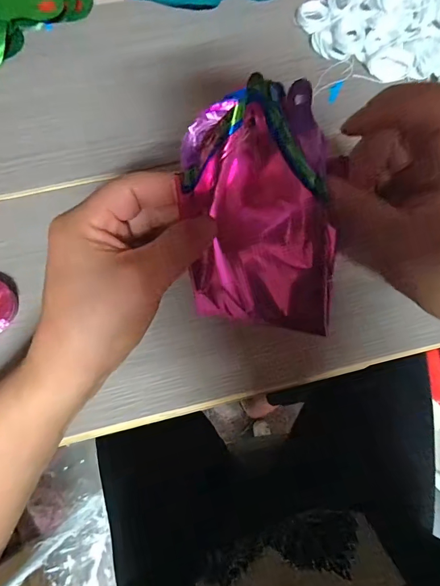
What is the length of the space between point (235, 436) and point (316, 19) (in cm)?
87.8

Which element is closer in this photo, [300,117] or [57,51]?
[300,117]

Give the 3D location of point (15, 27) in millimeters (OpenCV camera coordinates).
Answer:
(-195, -253, 355)

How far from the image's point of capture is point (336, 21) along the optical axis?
35.0 cm

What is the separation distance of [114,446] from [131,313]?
0.327m

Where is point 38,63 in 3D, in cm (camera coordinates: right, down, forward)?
(-17.7, -22.4, 36.3)

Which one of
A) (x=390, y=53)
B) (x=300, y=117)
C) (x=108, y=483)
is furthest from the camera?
(x=108, y=483)

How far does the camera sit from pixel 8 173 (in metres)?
0.359

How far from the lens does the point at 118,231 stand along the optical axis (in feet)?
0.644

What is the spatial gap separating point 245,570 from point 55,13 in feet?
1.671

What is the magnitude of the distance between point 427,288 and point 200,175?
0.134 m

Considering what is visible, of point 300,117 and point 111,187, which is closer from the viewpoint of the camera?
point 300,117

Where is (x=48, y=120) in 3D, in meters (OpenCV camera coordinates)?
(-0.173, -0.174, 0.374)

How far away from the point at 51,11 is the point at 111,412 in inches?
15.05

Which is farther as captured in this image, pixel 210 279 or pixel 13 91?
pixel 13 91

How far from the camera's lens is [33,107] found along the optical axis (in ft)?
1.204

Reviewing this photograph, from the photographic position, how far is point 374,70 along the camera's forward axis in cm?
35.2

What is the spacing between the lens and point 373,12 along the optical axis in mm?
354

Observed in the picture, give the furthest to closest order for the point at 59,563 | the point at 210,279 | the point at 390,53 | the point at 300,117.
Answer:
the point at 59,563 > the point at 390,53 > the point at 210,279 > the point at 300,117

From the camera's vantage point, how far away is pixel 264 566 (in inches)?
10.17

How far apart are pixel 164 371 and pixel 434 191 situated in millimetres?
207

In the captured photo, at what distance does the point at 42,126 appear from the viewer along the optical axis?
37.2cm

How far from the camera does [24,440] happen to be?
7.47 inches
